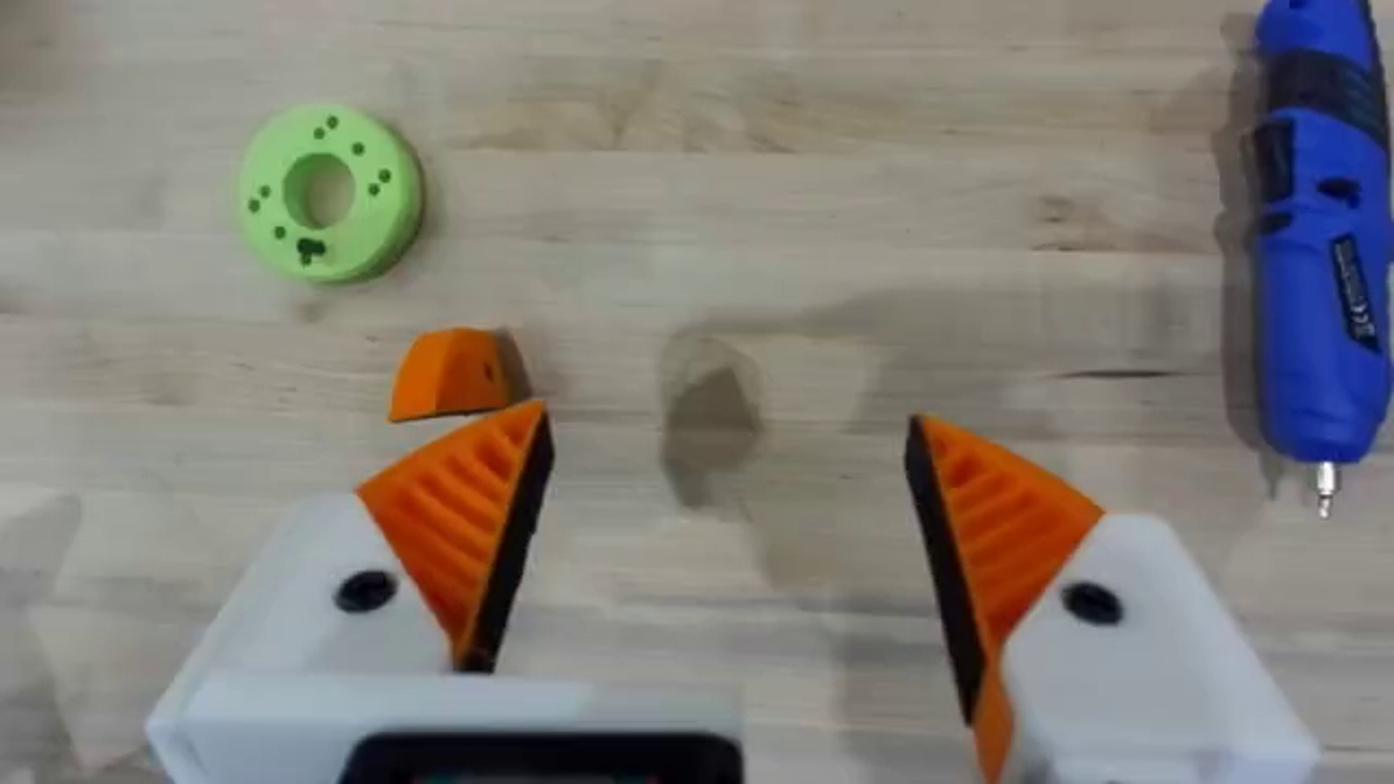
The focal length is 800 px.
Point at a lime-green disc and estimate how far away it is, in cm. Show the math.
Position in the image: (321, 133)
Endpoints: (238, 193), (421, 193)
Apparent size = 421 - 238 = 183 px
Physical size ~ 9.2 cm
Depth = focal length * physical size / apparent size = 800 * 9.2 / 183 = 40.2 cm
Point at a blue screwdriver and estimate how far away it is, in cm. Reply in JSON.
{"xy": [1323, 238], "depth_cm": 33.6}
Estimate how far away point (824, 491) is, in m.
0.39
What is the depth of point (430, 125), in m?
0.41
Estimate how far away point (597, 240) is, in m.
0.40
